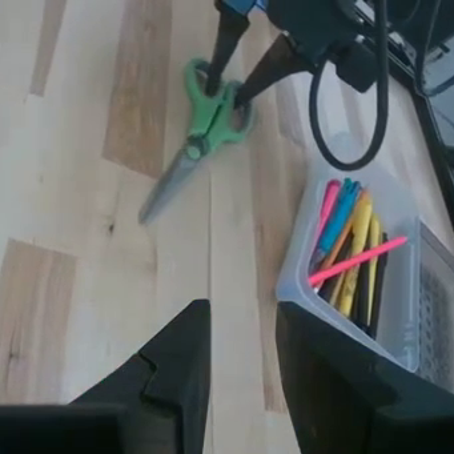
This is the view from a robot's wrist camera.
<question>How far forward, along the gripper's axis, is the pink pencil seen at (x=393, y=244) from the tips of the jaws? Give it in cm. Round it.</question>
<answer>Something like 29 cm.</answer>
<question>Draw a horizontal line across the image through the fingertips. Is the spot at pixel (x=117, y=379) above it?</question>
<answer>No.</answer>
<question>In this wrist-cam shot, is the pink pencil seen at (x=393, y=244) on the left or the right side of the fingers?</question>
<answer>Right.</answer>
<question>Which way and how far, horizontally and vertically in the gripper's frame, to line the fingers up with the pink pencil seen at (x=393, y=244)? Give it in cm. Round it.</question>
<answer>Go 17 cm right and 9 cm down.</answer>
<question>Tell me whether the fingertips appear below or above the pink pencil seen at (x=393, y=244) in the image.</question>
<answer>In the image, the fingertips are below the pink pencil seen at (x=393, y=244).</answer>
